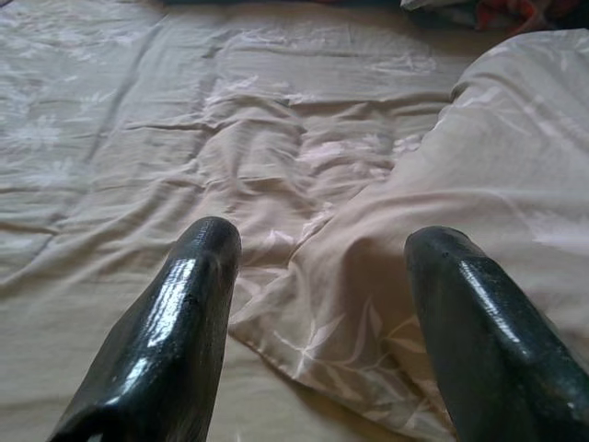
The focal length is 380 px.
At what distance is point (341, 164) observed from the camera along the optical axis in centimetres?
54.3

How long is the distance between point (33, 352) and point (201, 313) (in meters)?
0.362

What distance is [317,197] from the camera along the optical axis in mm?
488

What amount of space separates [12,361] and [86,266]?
10.7 cm

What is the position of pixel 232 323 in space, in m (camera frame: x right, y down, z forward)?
(-0.062, 0.097, 0.354)

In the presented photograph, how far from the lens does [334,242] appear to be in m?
0.329

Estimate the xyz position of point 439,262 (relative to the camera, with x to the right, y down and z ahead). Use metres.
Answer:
(0.032, 0.009, 0.084)

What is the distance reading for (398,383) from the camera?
12.02 inches

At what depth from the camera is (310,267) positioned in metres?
0.349

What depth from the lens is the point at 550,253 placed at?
28.0 cm

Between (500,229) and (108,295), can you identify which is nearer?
(500,229)

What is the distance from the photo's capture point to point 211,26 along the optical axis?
2.738ft

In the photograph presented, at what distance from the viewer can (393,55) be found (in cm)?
76.9

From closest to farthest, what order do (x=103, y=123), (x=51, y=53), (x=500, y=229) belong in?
(x=500, y=229), (x=103, y=123), (x=51, y=53)

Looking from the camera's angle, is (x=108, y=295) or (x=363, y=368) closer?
(x=363, y=368)

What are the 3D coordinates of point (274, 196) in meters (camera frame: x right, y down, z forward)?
(-0.029, -0.033, 0.484)

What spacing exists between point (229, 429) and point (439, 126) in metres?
0.402

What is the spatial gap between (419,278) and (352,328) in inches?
8.66

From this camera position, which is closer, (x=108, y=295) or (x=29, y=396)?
(x=29, y=396)

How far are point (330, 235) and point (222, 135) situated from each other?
0.995 ft

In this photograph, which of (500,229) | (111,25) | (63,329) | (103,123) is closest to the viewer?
(500,229)

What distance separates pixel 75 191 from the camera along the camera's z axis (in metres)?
0.477

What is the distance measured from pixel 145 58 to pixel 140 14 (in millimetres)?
231
